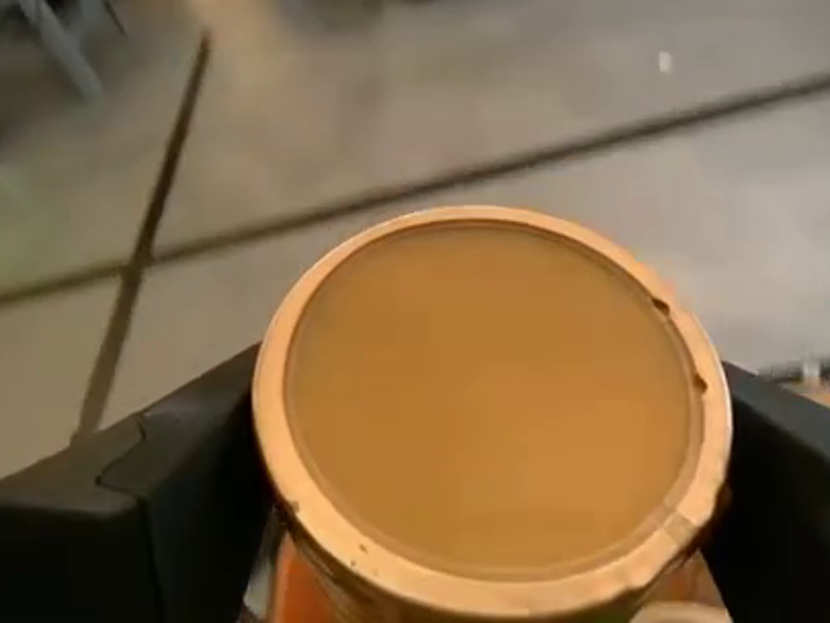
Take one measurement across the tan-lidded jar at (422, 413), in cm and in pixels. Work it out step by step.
Actual size ≈ 5.7 cm
Edges: (253, 413), (730, 413)
Size in the image = 730 - 253 = 477 px
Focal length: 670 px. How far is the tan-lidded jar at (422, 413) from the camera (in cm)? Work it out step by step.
Distance from the camera = focal length × actual size / size in the image = 670 × 5.7 / 477 = 8.0 cm
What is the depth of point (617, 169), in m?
1.647
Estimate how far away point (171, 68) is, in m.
2.820
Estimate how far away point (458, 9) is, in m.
2.444
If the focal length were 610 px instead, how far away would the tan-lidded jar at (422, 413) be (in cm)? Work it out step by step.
Distance from the camera = focal length × actual size / size in the image = 610 × 5.7 / 477 = 7.3 cm
